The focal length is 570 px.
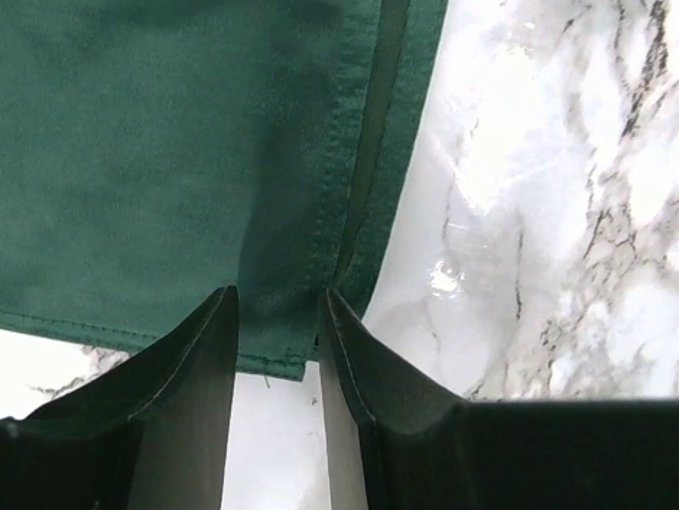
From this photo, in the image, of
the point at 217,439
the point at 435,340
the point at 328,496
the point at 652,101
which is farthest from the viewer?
the point at 328,496

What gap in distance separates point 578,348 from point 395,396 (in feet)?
0.347

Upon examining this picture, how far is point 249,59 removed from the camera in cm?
13.5

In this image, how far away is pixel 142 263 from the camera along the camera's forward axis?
16.0 cm

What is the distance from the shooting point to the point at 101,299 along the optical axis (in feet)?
0.548

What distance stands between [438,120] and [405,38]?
0.022m

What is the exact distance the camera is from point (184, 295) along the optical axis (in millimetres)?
164

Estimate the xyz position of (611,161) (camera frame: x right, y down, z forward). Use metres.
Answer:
(0.067, -0.023, 0.144)

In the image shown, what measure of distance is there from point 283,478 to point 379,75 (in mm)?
136

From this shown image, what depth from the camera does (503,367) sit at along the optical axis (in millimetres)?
171

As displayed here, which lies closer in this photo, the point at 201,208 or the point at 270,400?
the point at 201,208

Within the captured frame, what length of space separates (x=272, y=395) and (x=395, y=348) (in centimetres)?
4.2

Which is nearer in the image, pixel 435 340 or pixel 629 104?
pixel 629 104

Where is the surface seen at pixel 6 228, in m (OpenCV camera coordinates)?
(-0.098, -0.008, 0.158)

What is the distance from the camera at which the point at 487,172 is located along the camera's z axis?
0.147 metres

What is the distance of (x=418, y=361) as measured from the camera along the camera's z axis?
0.172m

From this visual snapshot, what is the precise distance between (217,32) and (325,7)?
27mm

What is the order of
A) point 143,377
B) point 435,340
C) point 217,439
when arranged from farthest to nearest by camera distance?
1. point 435,340
2. point 217,439
3. point 143,377

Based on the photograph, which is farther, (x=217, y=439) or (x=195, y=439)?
(x=217, y=439)

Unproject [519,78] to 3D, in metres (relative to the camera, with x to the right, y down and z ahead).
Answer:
(0.043, -0.042, 0.137)

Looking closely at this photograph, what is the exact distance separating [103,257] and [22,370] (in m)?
0.056

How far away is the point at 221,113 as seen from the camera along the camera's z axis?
0.463 ft

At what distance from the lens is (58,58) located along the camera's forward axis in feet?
0.449
